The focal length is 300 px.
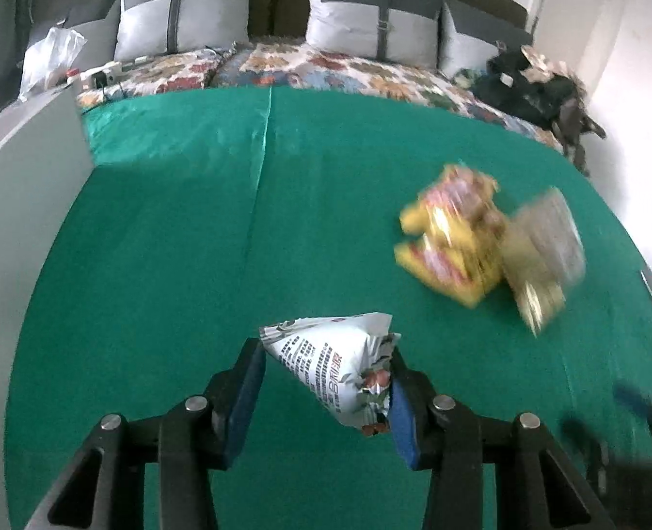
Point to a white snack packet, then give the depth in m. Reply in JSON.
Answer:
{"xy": [330, 359], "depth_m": 0.092}

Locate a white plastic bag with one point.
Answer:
[51,55]

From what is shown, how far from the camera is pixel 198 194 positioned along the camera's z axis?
0.750 feet

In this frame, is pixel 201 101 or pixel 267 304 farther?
pixel 201 101

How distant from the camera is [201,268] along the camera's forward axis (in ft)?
0.61

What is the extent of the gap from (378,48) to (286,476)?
4.167ft

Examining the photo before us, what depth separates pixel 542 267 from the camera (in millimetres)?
176

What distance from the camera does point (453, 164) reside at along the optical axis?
0.33 meters

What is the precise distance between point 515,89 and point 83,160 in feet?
4.54

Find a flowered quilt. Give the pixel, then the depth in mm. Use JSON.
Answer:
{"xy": [314, 67], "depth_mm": 742}

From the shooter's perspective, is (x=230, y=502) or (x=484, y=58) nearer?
(x=230, y=502)

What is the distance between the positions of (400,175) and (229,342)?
0.23m

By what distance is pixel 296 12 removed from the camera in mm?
892

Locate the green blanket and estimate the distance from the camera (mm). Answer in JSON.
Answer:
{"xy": [168, 251], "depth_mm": 189}

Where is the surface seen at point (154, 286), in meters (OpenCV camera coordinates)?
(-0.111, 0.014, 0.170)

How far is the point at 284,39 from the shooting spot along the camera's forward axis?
94.4 cm

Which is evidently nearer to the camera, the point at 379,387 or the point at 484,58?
the point at 379,387

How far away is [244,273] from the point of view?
18.8cm

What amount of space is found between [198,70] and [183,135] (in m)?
0.57

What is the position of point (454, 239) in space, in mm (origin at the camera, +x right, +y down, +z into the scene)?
(95, -19, 207)

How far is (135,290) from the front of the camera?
0.17 meters
